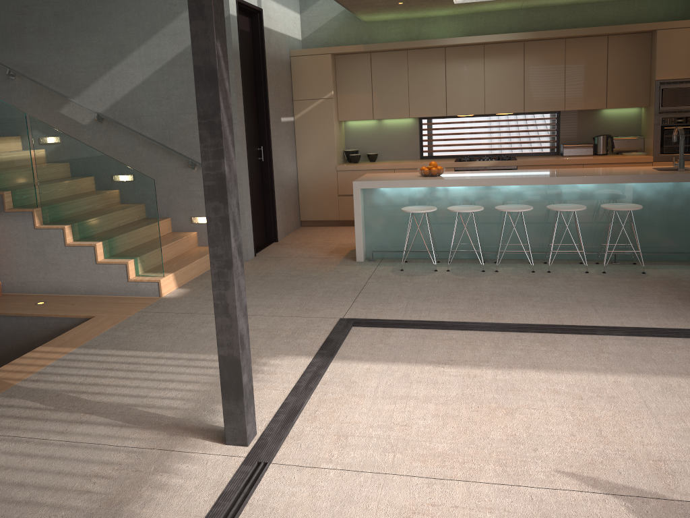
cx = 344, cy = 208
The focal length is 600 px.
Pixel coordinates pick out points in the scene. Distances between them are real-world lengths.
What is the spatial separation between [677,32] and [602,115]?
138 centimetres

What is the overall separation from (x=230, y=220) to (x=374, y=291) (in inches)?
114

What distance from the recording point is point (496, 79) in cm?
816

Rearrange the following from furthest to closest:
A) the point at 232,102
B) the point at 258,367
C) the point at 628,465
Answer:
the point at 232,102 → the point at 258,367 → the point at 628,465

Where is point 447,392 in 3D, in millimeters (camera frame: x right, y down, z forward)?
(602, 1083, 3509)

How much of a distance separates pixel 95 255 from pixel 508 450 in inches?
171

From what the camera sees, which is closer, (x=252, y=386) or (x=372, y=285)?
(x=252, y=386)

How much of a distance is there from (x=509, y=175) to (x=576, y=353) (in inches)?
107

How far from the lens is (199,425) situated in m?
3.23

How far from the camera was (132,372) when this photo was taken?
3.96 m

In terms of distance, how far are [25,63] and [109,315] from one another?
3.80m

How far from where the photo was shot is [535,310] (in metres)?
4.78

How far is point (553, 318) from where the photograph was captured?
15.1ft

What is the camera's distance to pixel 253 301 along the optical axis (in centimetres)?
539

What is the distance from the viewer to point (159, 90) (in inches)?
269

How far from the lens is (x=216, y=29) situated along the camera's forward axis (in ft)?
8.85

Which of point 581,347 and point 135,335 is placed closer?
point 581,347

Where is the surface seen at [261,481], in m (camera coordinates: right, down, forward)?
(-0.38, 1.25, 2.74)

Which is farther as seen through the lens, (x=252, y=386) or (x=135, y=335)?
(x=135, y=335)

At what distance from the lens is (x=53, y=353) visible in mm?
4368

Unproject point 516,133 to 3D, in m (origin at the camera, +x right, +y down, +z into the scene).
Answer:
(2.52, -1.11, 8.73)

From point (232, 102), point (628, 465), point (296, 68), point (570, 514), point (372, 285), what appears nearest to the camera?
point (570, 514)

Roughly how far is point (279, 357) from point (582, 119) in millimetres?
6136
